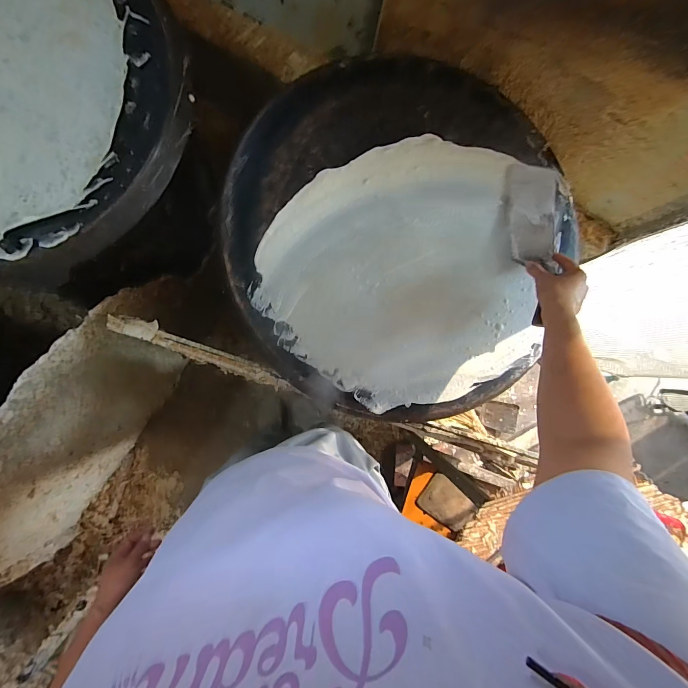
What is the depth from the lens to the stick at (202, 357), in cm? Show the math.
Edge pixels: (106, 320), (299, 391)
Physical span parallel to the image plane ≈ 38.8 cm
Span in pixels = √((299 - 106)² + (391 - 320)²) = 206 px
Focal length ≈ 330 px
Distance from the camera = focal length · physical span / span in pixels = 330 · 38.8 / 206 = 62.2 cm
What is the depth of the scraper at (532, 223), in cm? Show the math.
Edge pixels: (535, 165), (526, 265)
Physical span parallel to the image plane ≈ 16.6 cm
Span in pixels = √((535 - 526)² + (265 - 165)²) = 100 px
Distance from the camera = focal length · physical span / span in pixels = 330 · 16.6 / 100 = 54.8 cm
